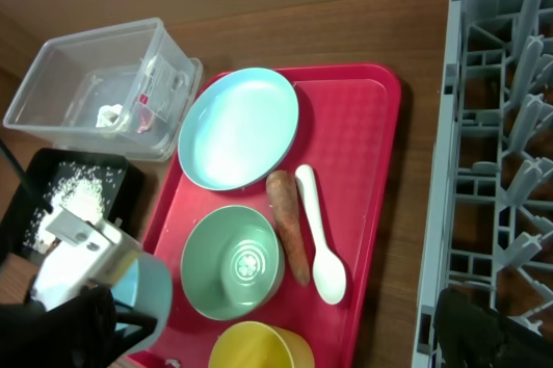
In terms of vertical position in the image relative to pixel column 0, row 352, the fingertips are further up.
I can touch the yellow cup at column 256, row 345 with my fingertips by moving 0.018 m left, 0.196 m down and 0.146 m forward.
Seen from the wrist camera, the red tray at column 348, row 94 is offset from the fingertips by 0.089 m right.
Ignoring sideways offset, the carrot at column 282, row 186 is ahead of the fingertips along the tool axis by 0.265 m.
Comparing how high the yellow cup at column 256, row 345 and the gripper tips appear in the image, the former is lower.
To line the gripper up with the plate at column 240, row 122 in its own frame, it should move 0.051 m left and 0.051 m down.
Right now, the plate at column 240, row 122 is 0.400 m from the gripper tips.
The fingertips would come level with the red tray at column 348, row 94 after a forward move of 0.353 m.
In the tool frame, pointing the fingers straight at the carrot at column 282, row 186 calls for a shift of 0.006 m right and 0.090 m down.
